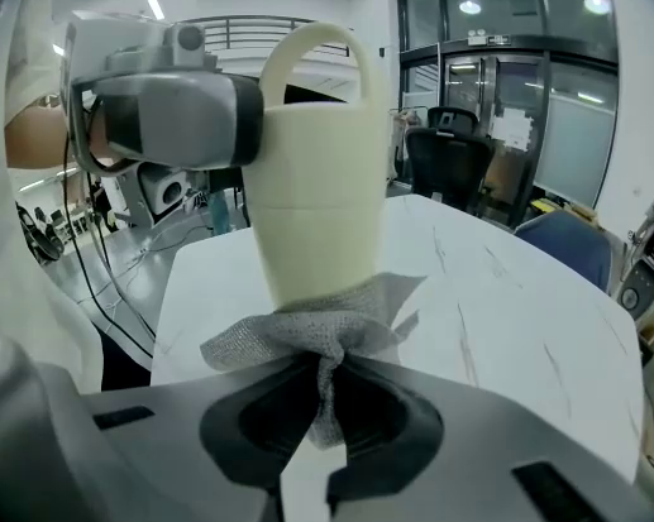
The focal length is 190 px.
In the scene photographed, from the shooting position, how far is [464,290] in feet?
0.75

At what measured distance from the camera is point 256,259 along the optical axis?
30.4 centimetres

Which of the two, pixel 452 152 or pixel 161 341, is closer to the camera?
pixel 161 341

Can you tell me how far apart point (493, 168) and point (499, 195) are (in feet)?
1.29

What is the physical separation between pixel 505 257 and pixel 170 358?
53.5 centimetres

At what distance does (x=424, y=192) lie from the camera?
3.703 ft

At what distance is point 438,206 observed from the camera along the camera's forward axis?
0.50 m

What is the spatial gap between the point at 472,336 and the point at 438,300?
6.3cm

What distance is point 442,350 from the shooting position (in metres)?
0.17

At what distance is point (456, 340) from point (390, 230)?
262 millimetres

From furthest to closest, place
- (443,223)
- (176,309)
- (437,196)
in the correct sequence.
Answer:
(437,196) > (443,223) > (176,309)

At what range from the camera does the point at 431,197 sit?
1096 millimetres

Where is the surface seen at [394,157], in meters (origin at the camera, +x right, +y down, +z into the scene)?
(1.332, -2.076, 3.411)

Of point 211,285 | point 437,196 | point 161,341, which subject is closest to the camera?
point 161,341

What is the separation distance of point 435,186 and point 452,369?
118.1 cm

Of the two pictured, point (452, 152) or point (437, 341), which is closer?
point (437, 341)

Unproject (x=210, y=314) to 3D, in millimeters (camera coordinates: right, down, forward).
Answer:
(-145, 66, 212)

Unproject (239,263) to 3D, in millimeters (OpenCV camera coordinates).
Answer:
(-144, 4, 299)

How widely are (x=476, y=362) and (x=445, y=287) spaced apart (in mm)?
113

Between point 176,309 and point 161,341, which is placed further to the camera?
point 176,309

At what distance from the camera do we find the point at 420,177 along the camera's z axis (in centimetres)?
108.6

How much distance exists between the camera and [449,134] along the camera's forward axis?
0.78 metres

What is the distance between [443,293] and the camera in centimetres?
23.0
